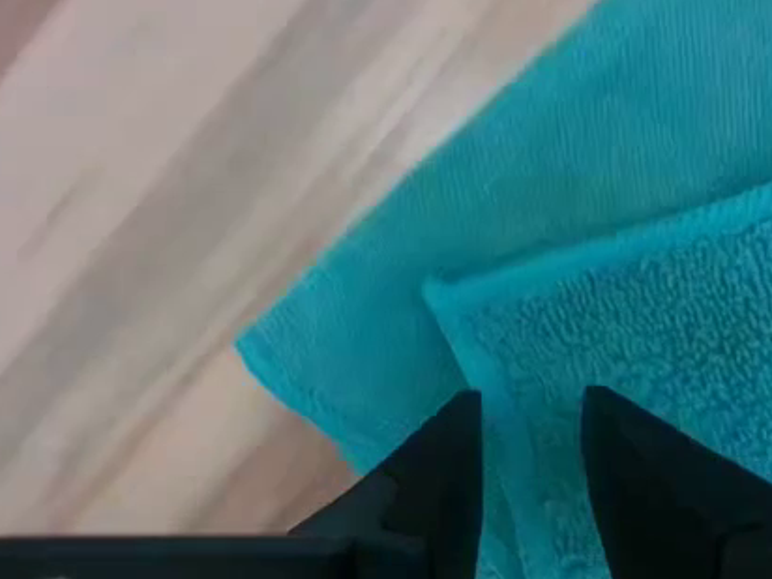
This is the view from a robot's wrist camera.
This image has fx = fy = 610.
Relative to my fingers, the teal towel at [739, 75] is on my right.
Along where the gripper points, the separation between its tips and the teal towel at [739, 75] is 3.4 cm.
